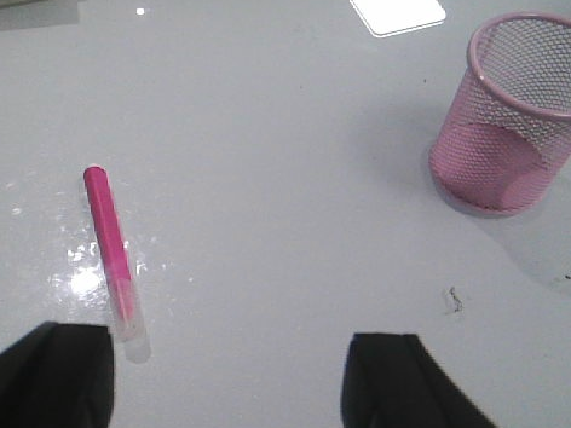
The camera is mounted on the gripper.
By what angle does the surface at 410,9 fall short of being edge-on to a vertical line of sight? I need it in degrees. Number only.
90
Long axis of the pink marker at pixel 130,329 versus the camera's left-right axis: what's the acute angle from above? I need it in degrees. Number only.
71
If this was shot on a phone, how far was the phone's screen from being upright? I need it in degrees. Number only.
55
